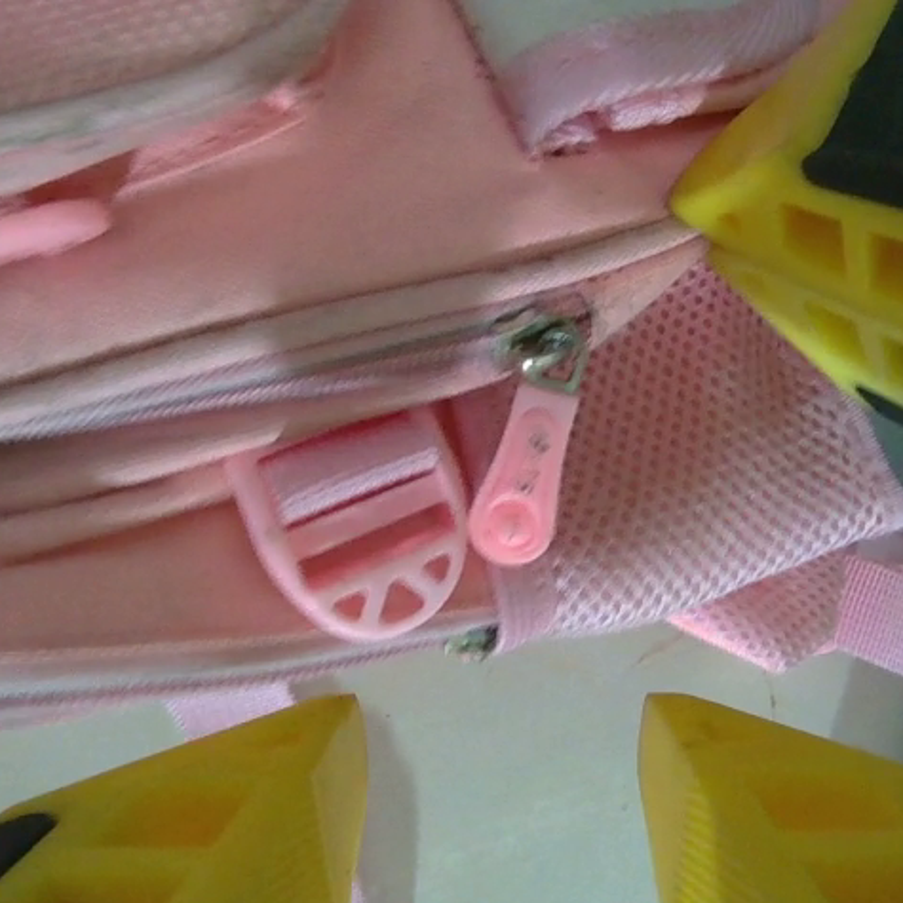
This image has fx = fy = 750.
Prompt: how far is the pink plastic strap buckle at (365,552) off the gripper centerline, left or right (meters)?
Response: 0.021 m to the left

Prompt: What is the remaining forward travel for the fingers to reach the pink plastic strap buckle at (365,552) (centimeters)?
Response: 2.6 cm

